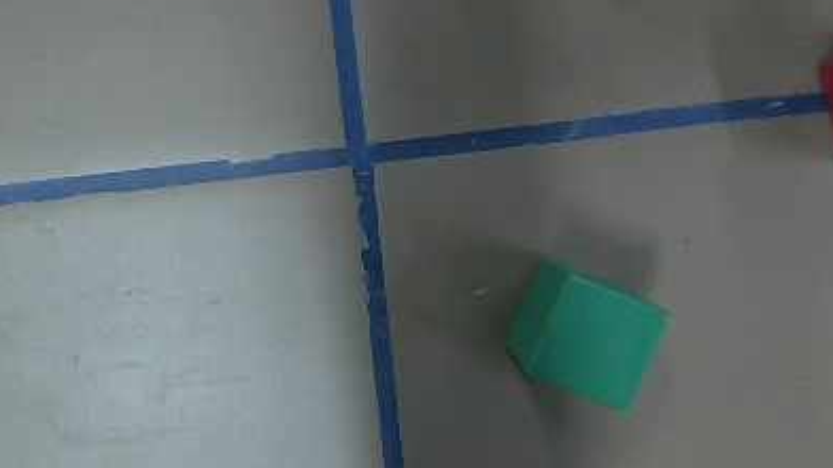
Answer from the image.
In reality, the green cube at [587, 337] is 6.3 cm wide.
